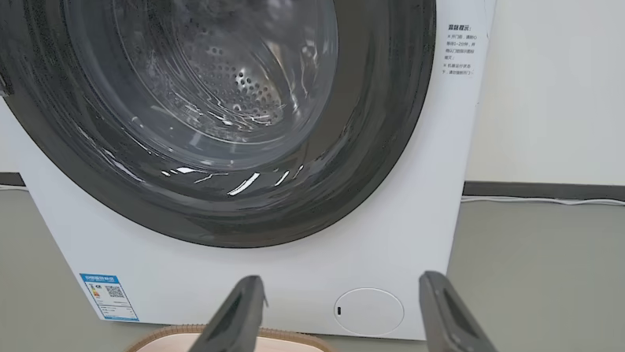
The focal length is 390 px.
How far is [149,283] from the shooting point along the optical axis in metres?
0.62

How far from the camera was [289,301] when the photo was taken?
0.59 meters

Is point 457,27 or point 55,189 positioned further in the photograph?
point 55,189

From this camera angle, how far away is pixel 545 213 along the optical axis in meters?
0.90

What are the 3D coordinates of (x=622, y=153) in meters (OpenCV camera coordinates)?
(0.729, -0.054, 0.871)

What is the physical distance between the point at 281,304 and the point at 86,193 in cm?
32.1

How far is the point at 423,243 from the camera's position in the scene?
0.49 meters

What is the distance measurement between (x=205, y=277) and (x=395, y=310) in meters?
0.30

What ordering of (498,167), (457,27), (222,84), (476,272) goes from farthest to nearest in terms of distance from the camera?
(498,167)
(476,272)
(222,84)
(457,27)

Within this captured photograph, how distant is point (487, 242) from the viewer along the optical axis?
820 millimetres

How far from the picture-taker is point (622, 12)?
2.422 ft

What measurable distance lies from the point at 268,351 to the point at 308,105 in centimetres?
31.6

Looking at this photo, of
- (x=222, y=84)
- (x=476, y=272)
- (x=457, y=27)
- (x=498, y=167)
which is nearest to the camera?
(x=457, y=27)

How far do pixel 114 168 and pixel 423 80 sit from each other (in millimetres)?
386

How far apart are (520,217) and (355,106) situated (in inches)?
26.54

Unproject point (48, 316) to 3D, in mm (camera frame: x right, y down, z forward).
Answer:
(-526, 279, 763)

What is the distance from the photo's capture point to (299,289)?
572 mm

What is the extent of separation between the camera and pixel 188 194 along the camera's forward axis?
19.91 inches

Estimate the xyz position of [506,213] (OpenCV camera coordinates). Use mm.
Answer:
(470, 89, 910)

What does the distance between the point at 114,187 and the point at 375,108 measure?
34.6 cm

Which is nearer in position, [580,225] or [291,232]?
[291,232]

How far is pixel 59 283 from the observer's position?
84.9 cm

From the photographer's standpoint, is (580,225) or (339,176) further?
(580,225)
